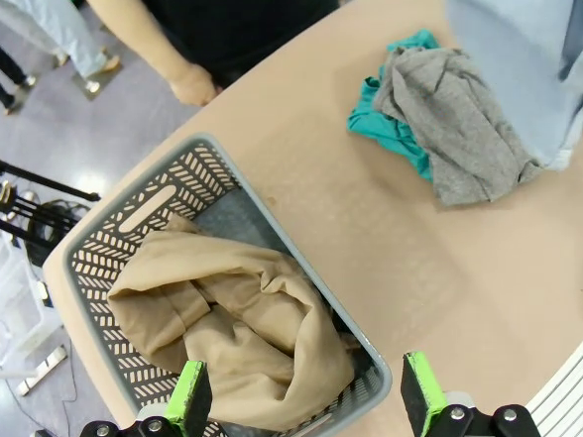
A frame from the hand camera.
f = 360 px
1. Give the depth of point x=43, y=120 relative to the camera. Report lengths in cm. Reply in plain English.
The depth is 184.0 centimeters.
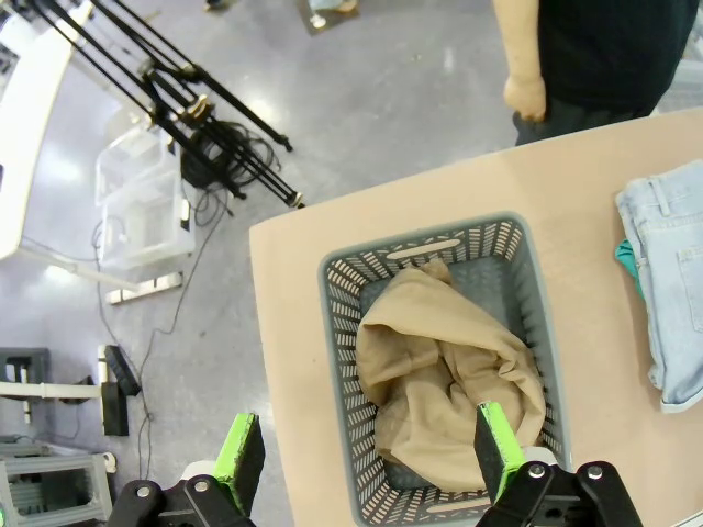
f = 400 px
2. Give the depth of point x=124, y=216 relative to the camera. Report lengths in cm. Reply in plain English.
The depth is 186.7 centimeters.
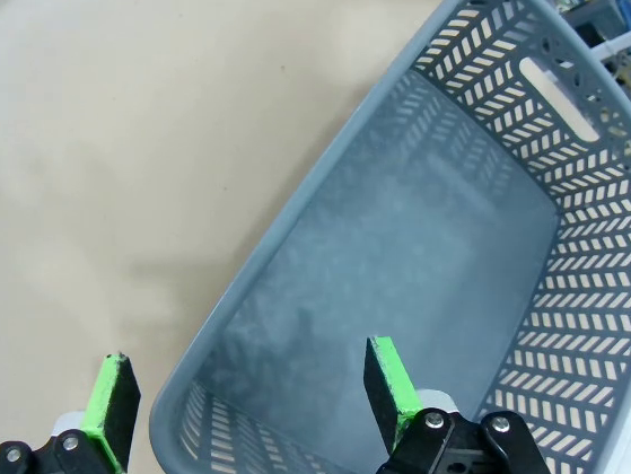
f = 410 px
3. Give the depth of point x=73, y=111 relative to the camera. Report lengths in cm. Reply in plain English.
The depth is 22.3 centimeters.
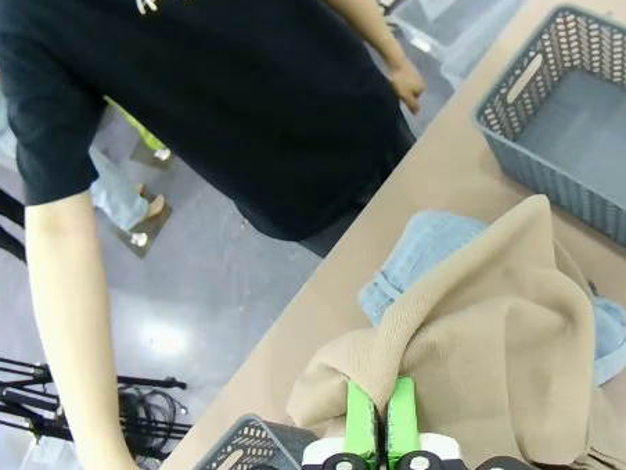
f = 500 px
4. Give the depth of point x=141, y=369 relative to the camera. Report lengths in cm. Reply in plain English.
The depth is 201.9 centimeters.
